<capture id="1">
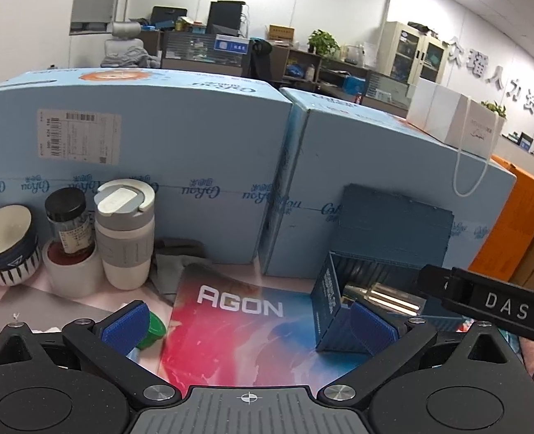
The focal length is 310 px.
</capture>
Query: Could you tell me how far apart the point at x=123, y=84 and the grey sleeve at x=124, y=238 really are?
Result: It comes to 7.6 in.
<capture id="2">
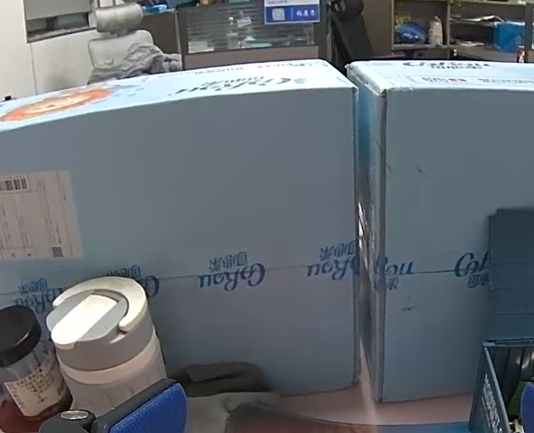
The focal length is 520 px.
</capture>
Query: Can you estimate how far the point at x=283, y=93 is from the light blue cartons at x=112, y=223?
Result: About 6.5 in apart.
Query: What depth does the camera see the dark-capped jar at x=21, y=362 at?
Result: Estimated at 14.0 in.
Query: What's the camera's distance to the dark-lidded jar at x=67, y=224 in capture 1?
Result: 13.2 in, roughly.
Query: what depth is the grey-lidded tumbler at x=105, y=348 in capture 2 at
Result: Around 13.4 in.
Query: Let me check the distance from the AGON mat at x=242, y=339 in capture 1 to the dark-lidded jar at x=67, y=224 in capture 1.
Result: Roughly 11.0 in.
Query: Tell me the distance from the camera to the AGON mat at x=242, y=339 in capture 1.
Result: It's 15.4 in away.
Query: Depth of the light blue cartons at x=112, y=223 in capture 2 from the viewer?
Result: Looks like 15.6 in.
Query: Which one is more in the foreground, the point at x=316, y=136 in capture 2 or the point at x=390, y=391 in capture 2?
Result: That's the point at x=316, y=136 in capture 2.
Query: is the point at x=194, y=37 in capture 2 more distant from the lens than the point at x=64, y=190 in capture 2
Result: Yes
